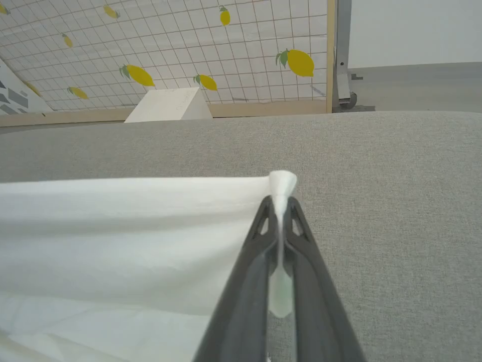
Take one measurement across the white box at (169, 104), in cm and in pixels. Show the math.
Real size ≈ 25.4 cm
Edges: (136, 106), (206, 102)
Size in pixels = √((206 − 136)² + (106 − 102)²) = 70 px
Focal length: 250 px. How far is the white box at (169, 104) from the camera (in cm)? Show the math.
Distance from the camera = focal length × real size ÷ size in pixels = 250 × 25.4 ÷ 70 = 90.7 cm
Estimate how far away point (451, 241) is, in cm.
22.4
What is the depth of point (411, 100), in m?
0.902
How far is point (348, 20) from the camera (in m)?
0.789
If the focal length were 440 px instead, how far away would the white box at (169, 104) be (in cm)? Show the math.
Distance from the camera = focal length × real size ÷ size in pixels = 440 × 25.4 ÷ 70 = 159.7 cm
